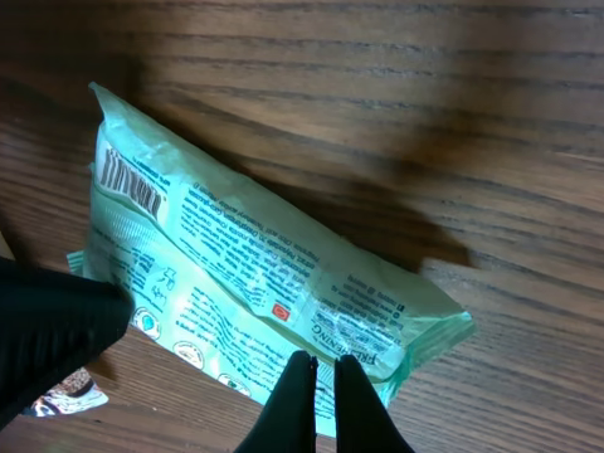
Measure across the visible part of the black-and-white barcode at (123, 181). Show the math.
Physical size ≈ 2.3 cm
Edge pixels: (104, 162), (156, 215)
Apparent size = √((156 − 104)² + (215 − 162)²) = 74 px
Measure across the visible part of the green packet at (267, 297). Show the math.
Physical size ≈ 11.3 cm
Edge pixels: (92, 193), (405, 379)
Apparent size = √((405 − 92)² + (379 − 193)²) = 364 px
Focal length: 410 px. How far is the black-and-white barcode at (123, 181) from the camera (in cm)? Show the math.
Depth = focal length × physical size ÷ apparent size = 410 × 2.3 ÷ 74 = 12.7 cm
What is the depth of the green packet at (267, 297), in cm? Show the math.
Depth = focal length × physical size ÷ apparent size = 410 × 11.3 ÷ 364 = 12.7 cm
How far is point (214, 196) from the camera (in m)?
0.111
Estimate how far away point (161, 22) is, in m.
0.115
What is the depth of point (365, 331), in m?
0.109
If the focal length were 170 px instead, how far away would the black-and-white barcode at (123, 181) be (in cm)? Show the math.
Depth = focal length × physical size ÷ apparent size = 170 × 2.3 ÷ 74 = 5.3 cm
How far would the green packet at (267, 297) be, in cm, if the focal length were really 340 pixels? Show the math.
Depth = focal length × physical size ÷ apparent size = 340 × 11.3 ÷ 364 = 10.6 cm
